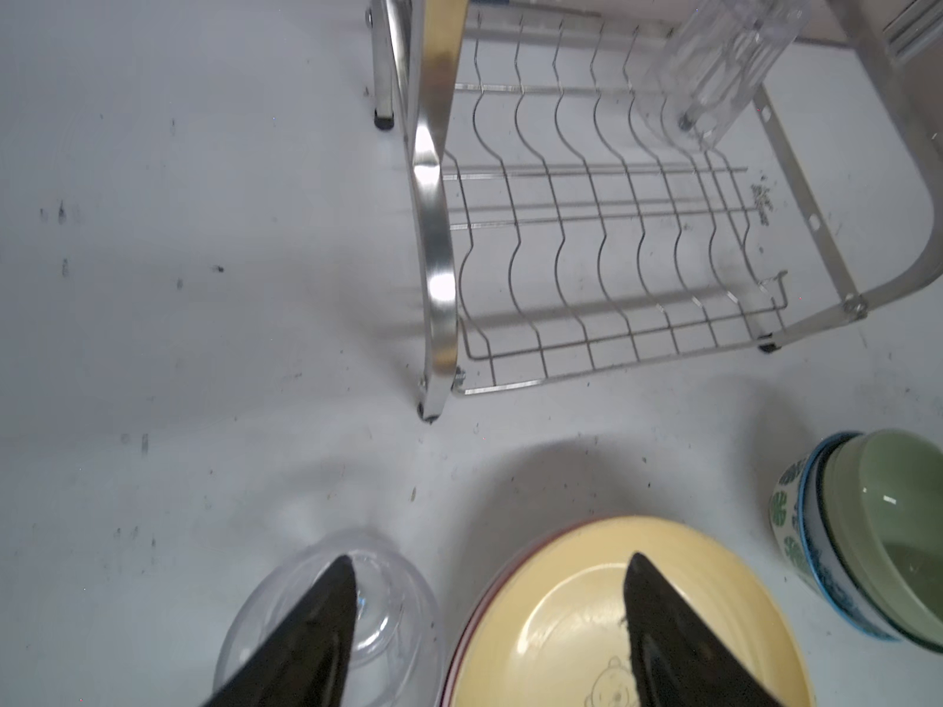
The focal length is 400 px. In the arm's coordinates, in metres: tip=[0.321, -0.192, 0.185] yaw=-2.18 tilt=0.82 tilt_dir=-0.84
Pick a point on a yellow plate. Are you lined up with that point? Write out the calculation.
Yellow plate: pixel (547, 654)
Going straight down, the gripper lands at: (419, 522)
Error right in the image ≈ 0.069 m
Error up in the image ≈ -0.063 m
Image right, in the arm's axes = (cos(yaw), sin(yaw)) = (cos(-2.18), sin(-2.18)) = (-0.572, -0.820)
Image up, in the arm's axes = (-sin(yaw), cos(yaw)) = (0.820, -0.572)
Move = error right × image right + error up × image up = 0.069 × (-0.572, -0.820) + (-0.063) × (0.820, -0.572) = (-0.091, -0.021) m
Target = tip + move = (0.321, -0.192) + (-0.091, -0.021) = (0.230, -0.213) m
Distance to move = √((-0.091)² + (-0.021)²) = 0.093 m
Lined up (within 0.02 m)? 0.093 ≥ 0.02, so no
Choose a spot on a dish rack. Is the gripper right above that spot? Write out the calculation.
Dish rack: pixel (586, 231)
Going straight down, the gripper lands at: (419, 522)
Error right in the image ≈ 0.132 m
Error up in the image ≈ 0.216 m
Image right, in the arm's axes = (cos(yaw), sin(yaw)) = (cos(-2.18), sin(-2.18)) = (-0.572, -0.820)
Image up, in the arm's axes = (-sin(yaw), cos(yaw)) = (0.820, -0.572)
Move = error right × image right + error up × image up = 0.132 × (-0.572, -0.820) + 0.216 × (0.820, -0.572) = (0.102, -0.232) m
Target = tip + move = (0.321, -0.192) + (0.102, -0.232) = (0.423, -0.424) m
Distance to move = √(0.102² + (-0.232)²) = 0.253 m
Lined up (within 0.02 m)? 0.253 ≥ 0.02, so no
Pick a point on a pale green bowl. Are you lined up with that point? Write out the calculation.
Pale green bowl: pixel (932, 555)
Going straight down, the gripper lands at: (419, 522)
Error right in the image ≈ 0.338 m
Error up in the image ≈ -0.025 m
Image right, in the arm's axes = (cos(yaw), sin(yaw)) = (cos(-2.18), sin(-2.18)) = (-0.572, -0.820)
Image up, in the arm's axes = (-sin(yaw), cos(yaw)) = (0.820, -0.572)
Move = error right × image right + error up × image up = 0.338 × (-0.572, -0.820) + (-0.025) × (0.820, -0.572) = (-0.214, -0.263) m
Target = tip + move = (0.321, -0.192) + (-0.214, -0.263) = (0.107, -0.455) m
Distance to move = √((-0.214)² + (-0.263)²) = 0.339 m
Lined up (within 0.02 m)? 0.339 ≥ 0.02, so no
